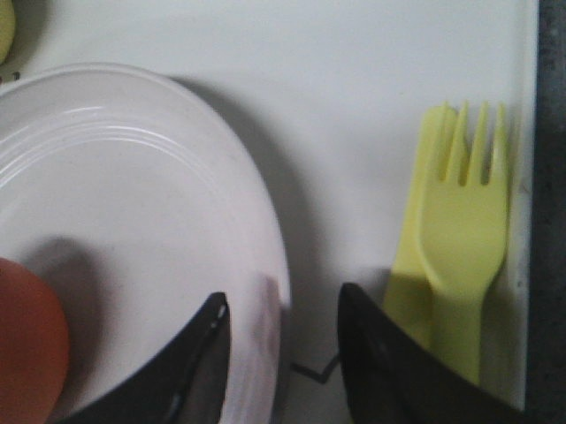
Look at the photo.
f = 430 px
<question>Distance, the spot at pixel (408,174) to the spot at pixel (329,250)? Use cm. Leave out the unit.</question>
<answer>3.5</answer>
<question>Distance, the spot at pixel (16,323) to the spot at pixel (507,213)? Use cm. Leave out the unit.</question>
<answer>14.6</answer>
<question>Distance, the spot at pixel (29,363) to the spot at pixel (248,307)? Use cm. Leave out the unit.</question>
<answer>6.8</answer>
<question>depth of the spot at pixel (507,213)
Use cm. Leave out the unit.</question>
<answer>11.9</answer>
